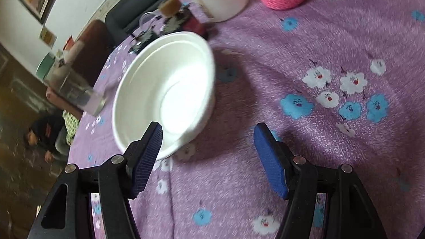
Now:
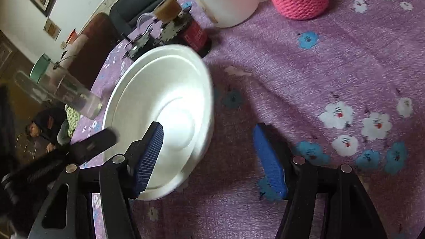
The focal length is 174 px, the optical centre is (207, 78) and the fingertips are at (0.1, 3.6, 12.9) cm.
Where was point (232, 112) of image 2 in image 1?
[229, 84]
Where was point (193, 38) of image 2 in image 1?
[193, 30]
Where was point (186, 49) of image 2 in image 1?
[189, 33]
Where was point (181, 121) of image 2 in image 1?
[185, 98]
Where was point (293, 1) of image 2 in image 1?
out of view
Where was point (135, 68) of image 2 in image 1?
[142, 55]
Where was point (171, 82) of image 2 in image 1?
[176, 65]
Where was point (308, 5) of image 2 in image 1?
out of view
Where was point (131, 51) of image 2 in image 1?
[135, 46]
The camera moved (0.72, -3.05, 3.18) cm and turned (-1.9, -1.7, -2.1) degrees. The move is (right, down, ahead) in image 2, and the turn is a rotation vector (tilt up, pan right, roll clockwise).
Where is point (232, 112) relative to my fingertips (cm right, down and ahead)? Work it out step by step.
Same point in image 1: (229, 84)
Lens distortion: small
Without the rotation = (229, 84) rotated by (1.9, 1.7, 2.1) degrees = (234, 79)
Shift in y = 79 - 112 = -33 px
Pixels from centre = 79 - 78 = 1 px
Depth = (focal length * move down - pixels from centre * move ahead) / shift = (174 * (-3.05) - 1 * 3.18) / (-33) = (-530.7 - 3.18) / (-33) = -533.88 / (-33) = 16.2 cm
Right of the camera = (x - centre x) * depth / focal length = (232 - 207) * 16.2 / 174 = 2.3 cm
Down from the camera = (y - centre y) * depth / focal length = (112 - 78) * 16.2 / 174 = 3.2 cm
From the fingertips = (right, down, depth) - fingertips = (2.3, 3.2, 16.2) - (0.1, 3.6, 12.9) = (2.2, -0.4, 3.3) cm
Between the fingers? no
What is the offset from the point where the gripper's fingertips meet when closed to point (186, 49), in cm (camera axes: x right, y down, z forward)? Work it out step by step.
Same point in image 1: (189, 33)
Lens distortion: small
Without the rotation = (189, 33) rotated by (1.9, 1.7, 2.1) degrees = (196, 26)
Shift in y = 26 - 49 = -23 px
Pixels from centre = 26 - 78 = -52 px
Depth = (focal length * move down - pixels from centre * move ahead) / shift = (174 * (-3.05) - (-52) * 3.18) / (-23) = (-530.7 - (-165.36)) / (-23) = -365.34 / (-23) = 15.9 cm
Right of the camera = (x - centre x) * depth / focal length = (186 - 207) * 15.9 / 174 = -1.9 cm
Down from the camera = (y - centre y) * depth / focal length = (49 - 78) * 15.9 / 174 = -2.6 cm
From the fingertips = (right, down, depth) - fingertips = (-1.9, -2.6, 15.9) - (0.1, 3.6, 12.9) = (-2.0, -6.2, 3.0) cm
Between the fingers? no
